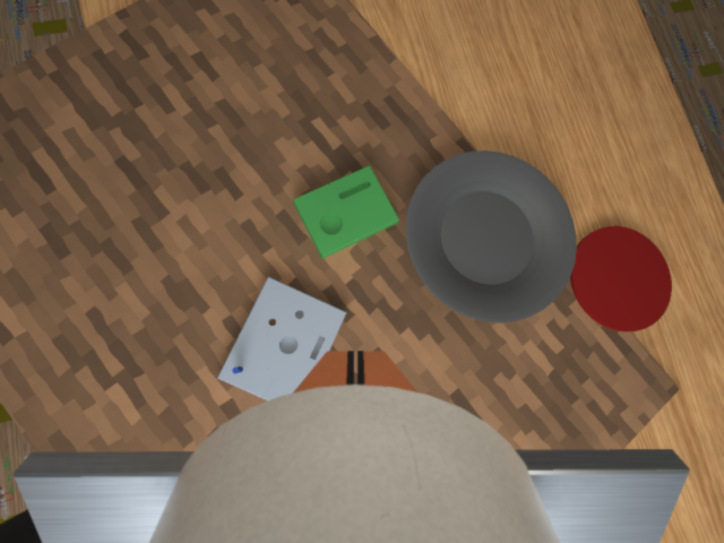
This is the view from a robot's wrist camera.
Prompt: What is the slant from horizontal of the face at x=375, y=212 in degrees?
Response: 0°.

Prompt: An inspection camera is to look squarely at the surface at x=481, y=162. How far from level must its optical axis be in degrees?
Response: 75°.

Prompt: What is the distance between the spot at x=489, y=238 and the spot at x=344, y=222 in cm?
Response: 12 centimetres.

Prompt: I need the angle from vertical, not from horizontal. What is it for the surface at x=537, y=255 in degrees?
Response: 62°.

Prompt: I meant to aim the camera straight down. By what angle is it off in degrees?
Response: 13°.

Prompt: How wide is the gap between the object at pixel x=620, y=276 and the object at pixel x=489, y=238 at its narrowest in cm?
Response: 1 centimetre.

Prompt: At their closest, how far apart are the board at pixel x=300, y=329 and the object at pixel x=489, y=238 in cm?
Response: 6 centimetres.

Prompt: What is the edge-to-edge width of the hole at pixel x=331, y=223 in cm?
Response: 2 centimetres.

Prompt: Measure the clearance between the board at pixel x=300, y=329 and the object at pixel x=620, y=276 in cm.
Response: 19 centimetres.

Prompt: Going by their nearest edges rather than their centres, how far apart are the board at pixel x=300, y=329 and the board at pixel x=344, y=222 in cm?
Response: 3 centimetres.

